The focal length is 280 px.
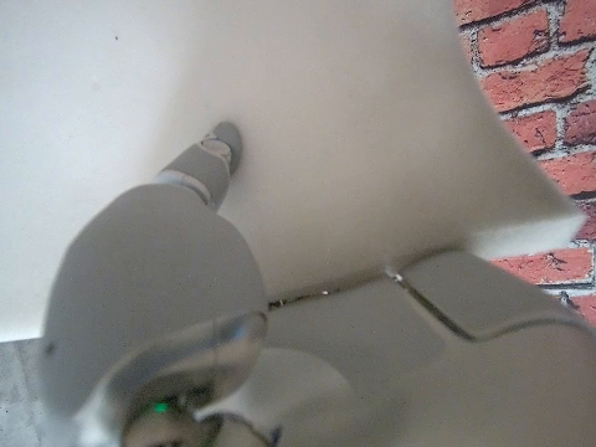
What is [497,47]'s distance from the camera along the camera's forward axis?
0.489 metres

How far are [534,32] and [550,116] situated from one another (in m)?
0.118

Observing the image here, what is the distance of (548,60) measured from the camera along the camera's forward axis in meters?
0.476

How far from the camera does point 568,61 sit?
47.0 centimetres

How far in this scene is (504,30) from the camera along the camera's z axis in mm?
483

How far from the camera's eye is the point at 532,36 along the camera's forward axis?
477 millimetres

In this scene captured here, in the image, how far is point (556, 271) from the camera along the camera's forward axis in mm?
511

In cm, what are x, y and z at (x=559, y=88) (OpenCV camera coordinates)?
(39.0, -18.7, 47.7)

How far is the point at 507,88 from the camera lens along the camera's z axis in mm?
492

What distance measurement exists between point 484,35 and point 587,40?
127 millimetres

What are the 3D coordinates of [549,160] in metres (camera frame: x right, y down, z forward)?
(0.390, -0.090, 0.492)

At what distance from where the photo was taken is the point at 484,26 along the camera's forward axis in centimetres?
48.9

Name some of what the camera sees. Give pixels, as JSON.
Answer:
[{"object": "foam", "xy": [60, 137]}]
